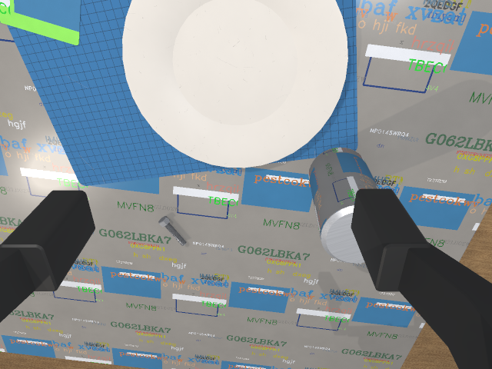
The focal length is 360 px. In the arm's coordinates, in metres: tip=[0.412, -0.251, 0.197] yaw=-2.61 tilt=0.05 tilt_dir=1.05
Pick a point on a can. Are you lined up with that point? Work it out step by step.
Can: at (338, 199)
Going straight down, the gripper lands at: (252, 48)
Error right in the image: about 0.079 m
Error up in the image: about -0.111 m
Image right, in the arm's axes = (cos(yaw), sin(yaw)) = (cos(-2.61), sin(-2.61)) = (-0.862, -0.507)
Image up, in the arm's axes = (-sin(yaw), cos(yaw)) = (0.507, -0.862)
Move = error right * image right + error up * image up = 0.079 * (-0.862, -0.507) + (-0.111) * (0.507, -0.862) = (-0.124, 0.056) m
Target = tip + move = (0.412, -0.251) + (-0.124, 0.056) = (0.288, -0.195) m
Length of the move = sqrt((-0.124)^2 + 0.056^2) = 0.136 m
Lined up (within 0.02 m)? 0.136 >= 0.02, so no
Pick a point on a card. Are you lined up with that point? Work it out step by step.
Card: at (44, 18)
Going straight down, the gripper lands at: (252, 48)
Error right in the image: about -0.202 m
Error up in the image: about 0.029 m
Image right, in the arm's axes = (cos(yaw), sin(yaw)) = (cos(-2.61), sin(-2.61)) = (-0.862, -0.507)
Image up, in the arm's axes = (-sin(yaw), cos(yaw)) = (0.507, -0.862)
Move = error right * image right + error up * image up = -0.202 * (-0.862, -0.507) + 0.029 * (0.507, -0.862) = (0.189, 0.077) m
Target = tip + move = (0.412, -0.251) + (0.189, 0.077) = (0.601, -0.174) m
Length of the move = sqrt(0.189^2 + 0.077^2) = 0.204 m
Lined up (within 0.02 m)? 0.204 >= 0.02, so no
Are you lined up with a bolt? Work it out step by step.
Bolt: at (172, 231)
Going straight down, the gripper lands at: (252, 48)
Error right in the image: about -0.106 m
Error up in the image: about -0.223 m
Image right, in the arm's axes = (cos(yaw), sin(yaw)) = (cos(-2.61), sin(-2.61)) = (-0.862, -0.507)
Image up, in the arm's axes = (-sin(yaw), cos(yaw)) = (0.507, -0.862)
Move = error right * image right + error up * image up = -0.106 * (-0.862, -0.507) + (-0.223) * (0.507, -0.862) = (-0.022, 0.246) m
Target = tip + move = (0.412, -0.251) + (-0.022, 0.246) = (0.390, -0.005) m
Length of the move = sqrt((-0.022)^2 + 0.246^2) = 0.247 m
Lined up (within 0.02 m)? 0.247 >= 0.02, so no
